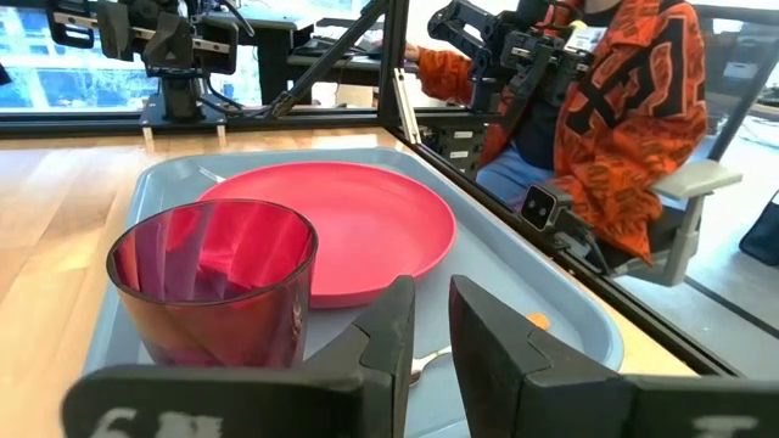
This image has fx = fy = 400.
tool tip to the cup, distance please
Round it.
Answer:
7 inches
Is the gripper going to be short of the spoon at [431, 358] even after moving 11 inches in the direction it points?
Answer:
No
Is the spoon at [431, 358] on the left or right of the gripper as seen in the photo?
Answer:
Right
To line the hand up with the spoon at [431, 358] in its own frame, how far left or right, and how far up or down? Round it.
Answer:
Right by 1 inch, down by 6 inches
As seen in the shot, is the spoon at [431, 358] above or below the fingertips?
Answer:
Below
